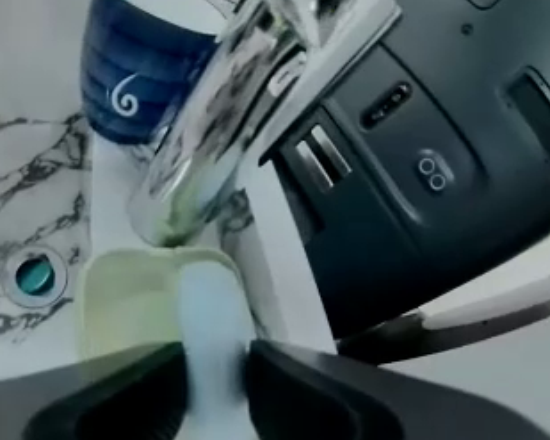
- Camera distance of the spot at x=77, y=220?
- around 0.227 m
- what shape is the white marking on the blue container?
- a spiral or swirl
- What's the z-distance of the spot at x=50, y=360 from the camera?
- around 0.162 m
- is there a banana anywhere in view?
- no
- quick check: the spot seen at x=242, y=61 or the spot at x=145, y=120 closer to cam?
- the spot seen at x=242, y=61
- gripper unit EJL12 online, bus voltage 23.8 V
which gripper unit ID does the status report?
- EJL12
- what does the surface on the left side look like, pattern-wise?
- It's white with dark, marble-like veins.
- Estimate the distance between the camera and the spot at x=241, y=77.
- around 0.085 m
